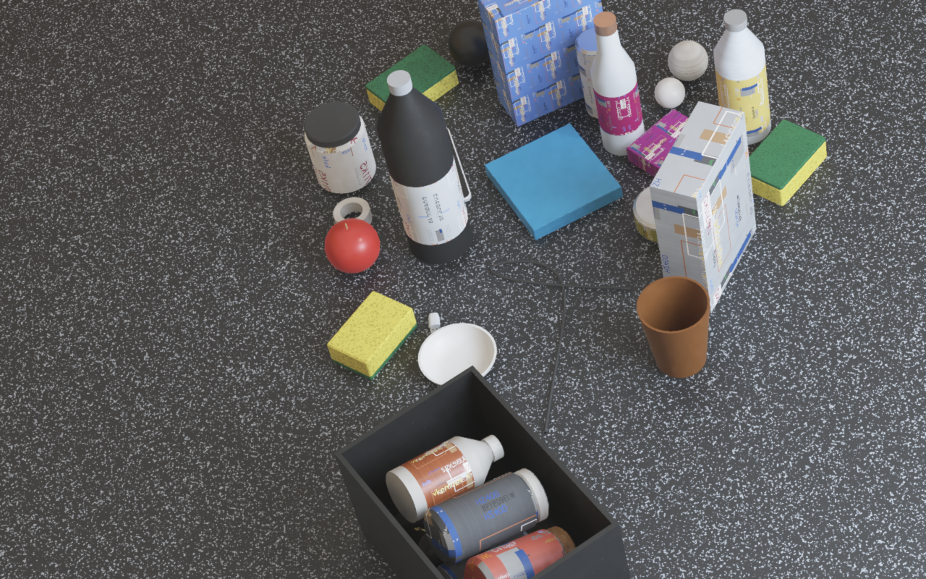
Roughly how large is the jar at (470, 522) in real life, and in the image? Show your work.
Physical span ~ 14.6 cm
Edges: (429, 541), (542, 489)
Apparent span = sqrt((542 - 429)**2 + (541 - 489)**2) = 124 px
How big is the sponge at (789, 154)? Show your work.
Physical span ~ 11.5 cm
Edges: (755, 193), (810, 131)
Apparent span = sqrt((810 - 755)**2 + (193 - 131)**2) = 83 px
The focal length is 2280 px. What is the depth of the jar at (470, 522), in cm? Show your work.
Depth = focal length * physical span / apparent span = 2280 * 14.6 / 124 = 268.5 cm
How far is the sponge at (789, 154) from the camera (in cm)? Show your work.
Depth = focal length * physical span / apparent span = 2280 * 11.5 / 83 = 315.9 cm
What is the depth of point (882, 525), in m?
2.702
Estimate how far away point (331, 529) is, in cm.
283.1
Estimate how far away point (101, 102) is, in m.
3.402
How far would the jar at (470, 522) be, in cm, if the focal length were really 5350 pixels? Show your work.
Depth = focal length * physical span / apparent span = 5350 * 14.6 / 124 = 629.9 cm
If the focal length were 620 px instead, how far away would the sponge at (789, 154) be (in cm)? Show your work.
Depth = focal length * physical span / apparent span = 620 * 11.5 / 83 = 85.9 cm
